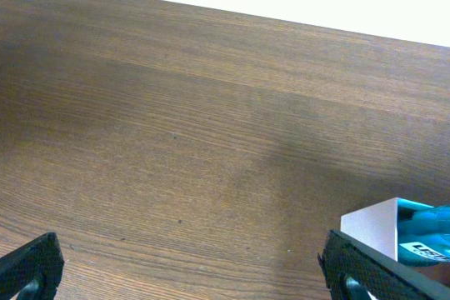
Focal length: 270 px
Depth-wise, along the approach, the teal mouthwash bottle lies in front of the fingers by 88 mm.
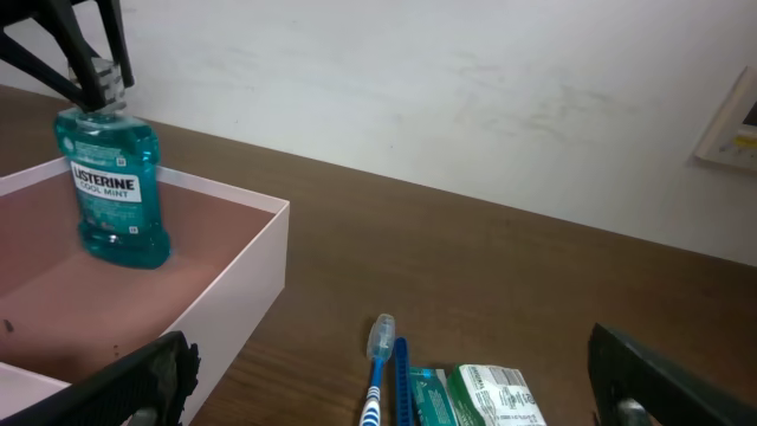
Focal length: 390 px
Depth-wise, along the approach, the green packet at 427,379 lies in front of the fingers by 141 mm.
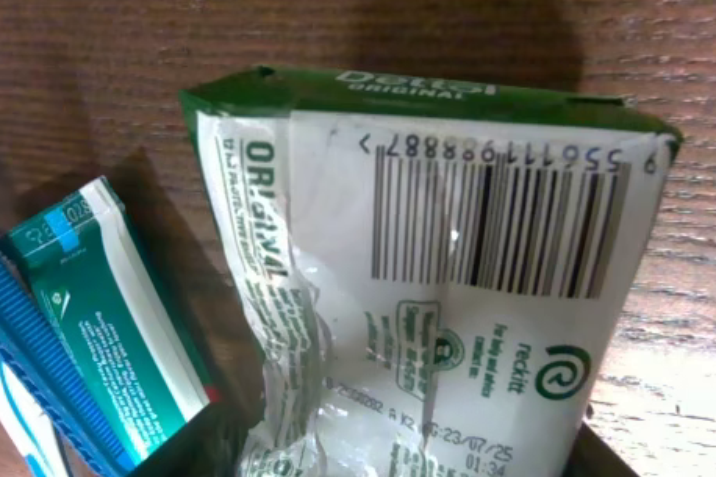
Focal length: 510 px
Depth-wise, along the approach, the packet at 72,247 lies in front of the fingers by 20 mm.
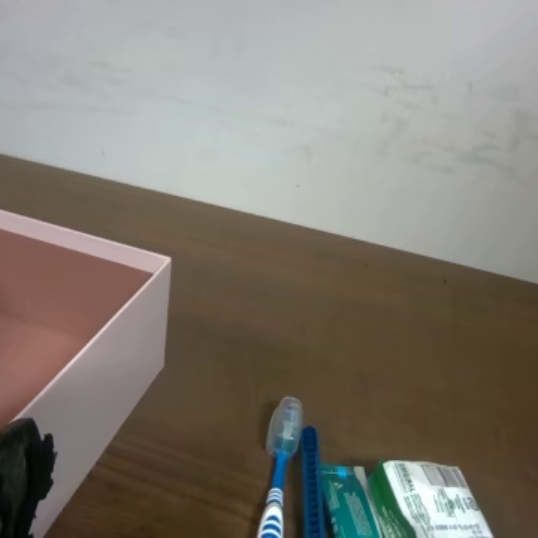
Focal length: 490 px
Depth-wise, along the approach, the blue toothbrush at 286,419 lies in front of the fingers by 171 mm.
